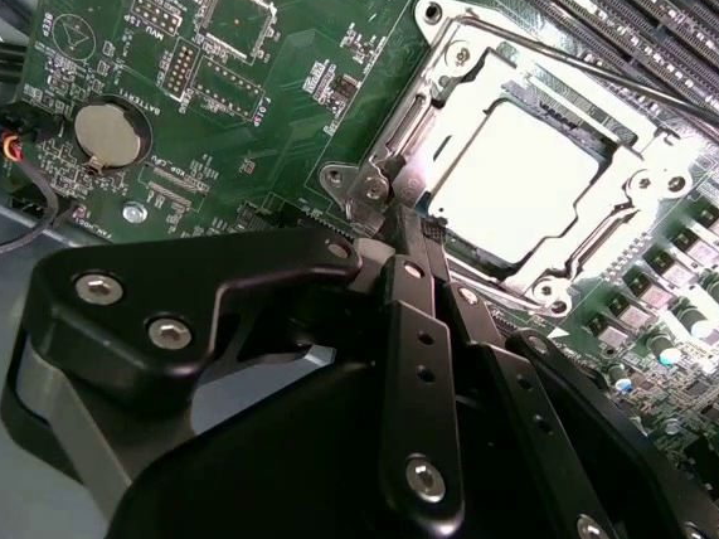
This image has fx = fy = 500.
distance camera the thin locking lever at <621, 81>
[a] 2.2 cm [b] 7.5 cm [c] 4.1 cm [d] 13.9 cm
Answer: d
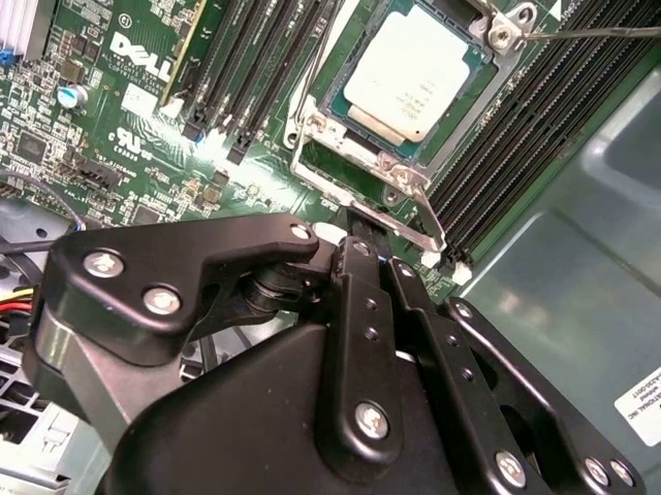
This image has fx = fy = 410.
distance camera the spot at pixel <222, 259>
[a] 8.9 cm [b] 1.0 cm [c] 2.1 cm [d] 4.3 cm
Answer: a
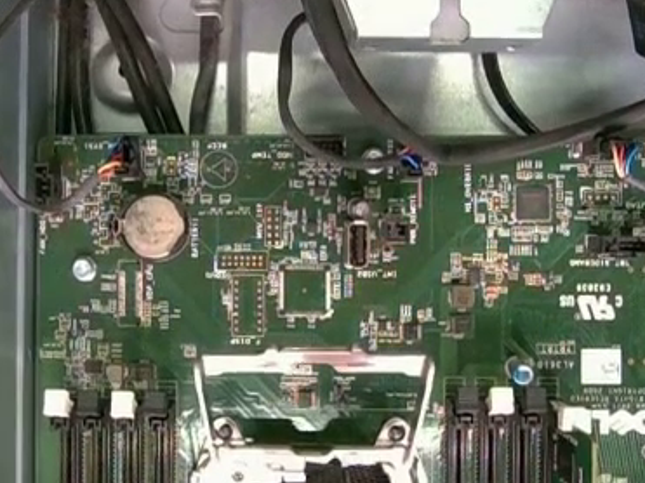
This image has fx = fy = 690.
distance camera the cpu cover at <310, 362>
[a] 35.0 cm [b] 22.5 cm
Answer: b
